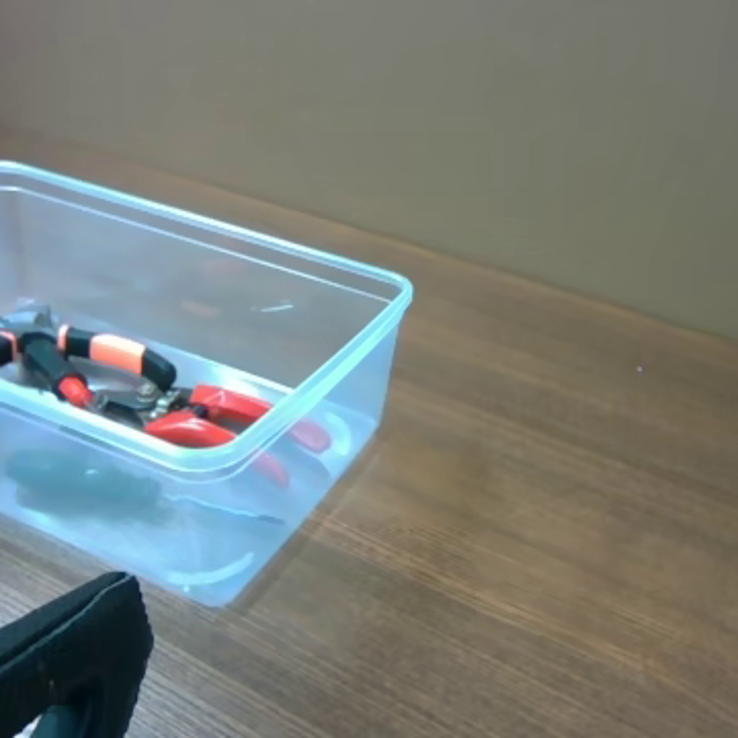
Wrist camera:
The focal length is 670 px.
Gripper pointing at the container seen at (357, 357) with under 4 centimetres of offset from its axis?
Answer:
no
